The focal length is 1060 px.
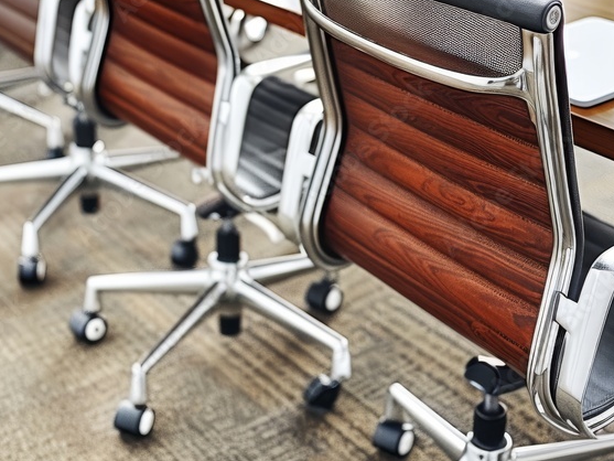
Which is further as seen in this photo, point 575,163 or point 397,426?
point 397,426

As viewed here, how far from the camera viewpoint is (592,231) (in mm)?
1705

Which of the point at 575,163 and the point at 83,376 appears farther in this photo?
the point at 83,376

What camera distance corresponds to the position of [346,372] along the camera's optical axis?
216cm

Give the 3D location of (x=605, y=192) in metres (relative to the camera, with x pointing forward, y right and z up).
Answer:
(2.99, 0.83, 0.11)

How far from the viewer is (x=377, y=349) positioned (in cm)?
239

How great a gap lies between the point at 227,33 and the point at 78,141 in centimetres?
99

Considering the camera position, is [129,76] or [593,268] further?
[129,76]

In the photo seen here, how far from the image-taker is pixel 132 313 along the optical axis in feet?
8.20

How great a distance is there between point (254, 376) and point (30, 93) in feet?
5.68

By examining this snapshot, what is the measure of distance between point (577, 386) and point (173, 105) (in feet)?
3.38

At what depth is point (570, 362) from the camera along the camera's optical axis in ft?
4.40

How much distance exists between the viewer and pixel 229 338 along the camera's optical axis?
242cm

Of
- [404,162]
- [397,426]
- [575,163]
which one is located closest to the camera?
[575,163]

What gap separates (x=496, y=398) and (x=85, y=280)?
3.94 feet

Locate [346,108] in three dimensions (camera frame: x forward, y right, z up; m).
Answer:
(1.59, 0.06, 0.18)

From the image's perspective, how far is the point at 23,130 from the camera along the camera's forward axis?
3347mm

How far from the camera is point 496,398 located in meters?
1.80

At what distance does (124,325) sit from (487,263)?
1226mm

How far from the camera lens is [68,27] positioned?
103 inches

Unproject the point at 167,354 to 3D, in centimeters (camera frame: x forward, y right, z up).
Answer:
(227, -30, -27)

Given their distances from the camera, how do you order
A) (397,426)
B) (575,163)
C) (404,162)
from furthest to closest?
(397,426) > (404,162) > (575,163)

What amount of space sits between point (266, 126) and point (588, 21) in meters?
0.64
